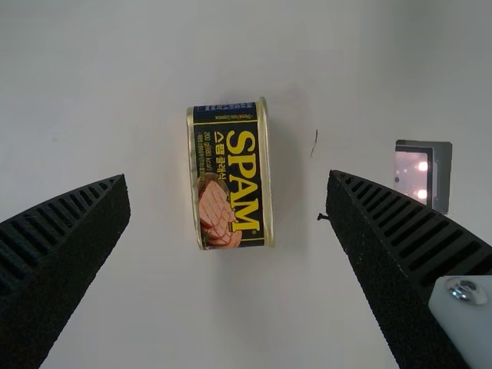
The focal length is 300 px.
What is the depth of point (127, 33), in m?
0.231
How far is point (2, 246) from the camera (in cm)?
7.6
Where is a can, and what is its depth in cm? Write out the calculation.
Pixel: (227, 134)
Endpoints: (226, 105), (234, 248)
Apparent size = √((234 - 226)² + (248 - 105)²) = 143 px
True size ≈ 9.2 cm
Distance = focal length · true size / apparent size = 300 · 9.2 / 143 = 19.3 cm
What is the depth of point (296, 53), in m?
0.242
